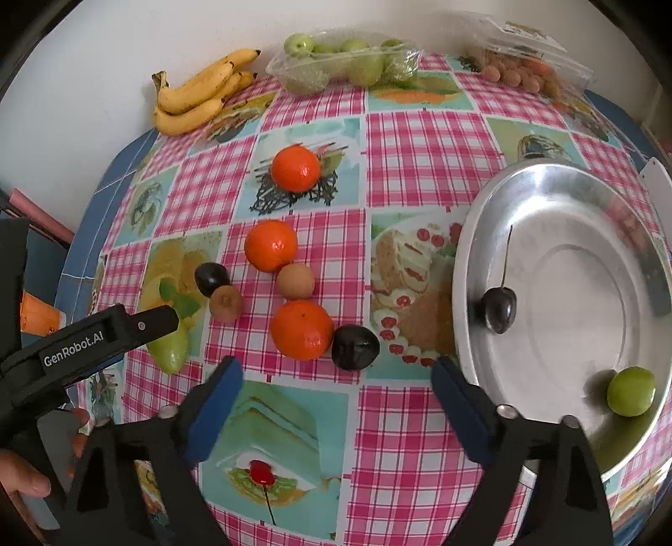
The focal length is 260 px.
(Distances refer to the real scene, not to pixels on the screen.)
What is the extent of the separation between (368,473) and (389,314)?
0.337ft

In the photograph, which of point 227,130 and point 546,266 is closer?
point 546,266

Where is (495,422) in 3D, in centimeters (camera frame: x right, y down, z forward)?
(5.0, 4.2, 6.1)

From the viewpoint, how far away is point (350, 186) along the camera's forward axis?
0.19 metres

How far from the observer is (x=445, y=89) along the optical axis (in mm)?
211

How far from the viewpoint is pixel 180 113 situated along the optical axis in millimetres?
292

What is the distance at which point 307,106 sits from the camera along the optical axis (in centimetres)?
24.4

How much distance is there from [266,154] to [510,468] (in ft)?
0.95

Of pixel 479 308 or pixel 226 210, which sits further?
pixel 226 210

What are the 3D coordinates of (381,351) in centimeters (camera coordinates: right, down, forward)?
(2.8, 3.8, 15.1)

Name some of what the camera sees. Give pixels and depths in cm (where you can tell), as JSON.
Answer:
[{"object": "orange", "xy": [301, 330], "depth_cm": 13.7}, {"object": "dark cherry", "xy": [499, 309], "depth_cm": 12.2}, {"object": "dark plum", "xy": [355, 347], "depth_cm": 13.3}, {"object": "green plum", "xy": [631, 391]}, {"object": "white box", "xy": [655, 177]}, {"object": "steel bowl", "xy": [471, 261], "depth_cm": 12.5}]

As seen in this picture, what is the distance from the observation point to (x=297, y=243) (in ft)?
0.58

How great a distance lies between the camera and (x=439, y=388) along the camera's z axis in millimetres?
96

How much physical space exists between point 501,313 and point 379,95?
0.25m

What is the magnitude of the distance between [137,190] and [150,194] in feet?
0.21

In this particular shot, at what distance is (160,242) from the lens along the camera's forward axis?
0.775 feet

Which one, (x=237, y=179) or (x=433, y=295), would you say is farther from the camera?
(x=237, y=179)

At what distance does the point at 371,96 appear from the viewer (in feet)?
0.74
